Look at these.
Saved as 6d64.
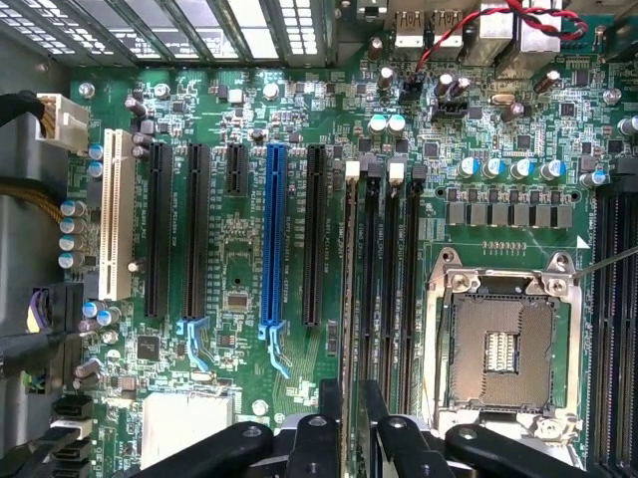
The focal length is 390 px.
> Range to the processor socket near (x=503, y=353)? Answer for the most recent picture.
19.6 cm
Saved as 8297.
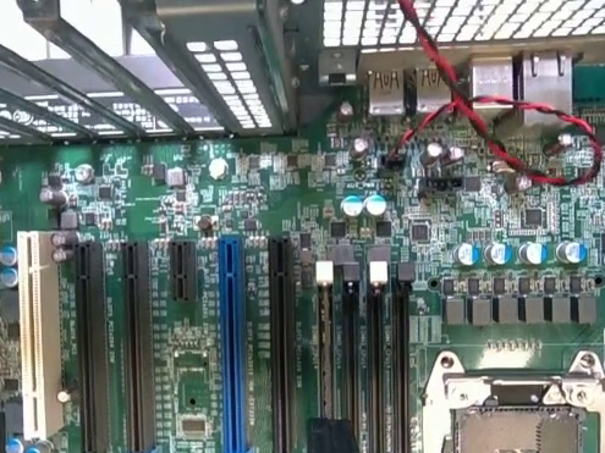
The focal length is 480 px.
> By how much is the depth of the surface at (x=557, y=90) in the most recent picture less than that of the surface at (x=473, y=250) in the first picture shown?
2.8 cm
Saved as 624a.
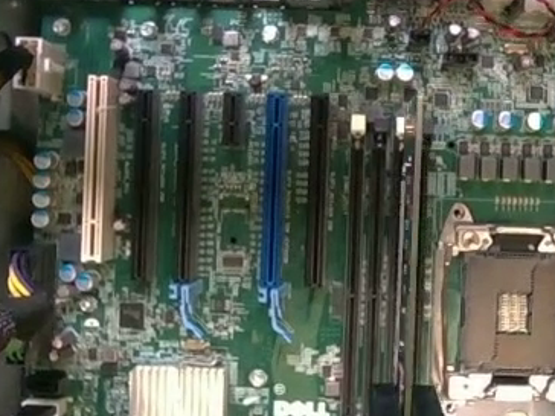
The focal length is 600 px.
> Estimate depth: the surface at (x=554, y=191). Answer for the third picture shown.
27.5 cm
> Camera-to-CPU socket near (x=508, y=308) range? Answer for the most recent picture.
28.0 cm
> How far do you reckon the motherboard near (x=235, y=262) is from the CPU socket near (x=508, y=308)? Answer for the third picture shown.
13.3 cm
